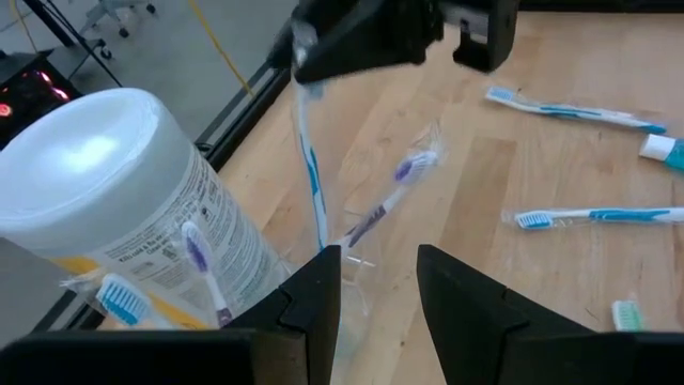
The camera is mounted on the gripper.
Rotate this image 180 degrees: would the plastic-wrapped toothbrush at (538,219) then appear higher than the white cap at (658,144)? Yes.
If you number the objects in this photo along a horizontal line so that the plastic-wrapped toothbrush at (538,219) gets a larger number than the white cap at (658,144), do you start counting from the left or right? Right.
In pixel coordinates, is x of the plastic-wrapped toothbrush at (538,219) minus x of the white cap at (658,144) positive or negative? Negative.
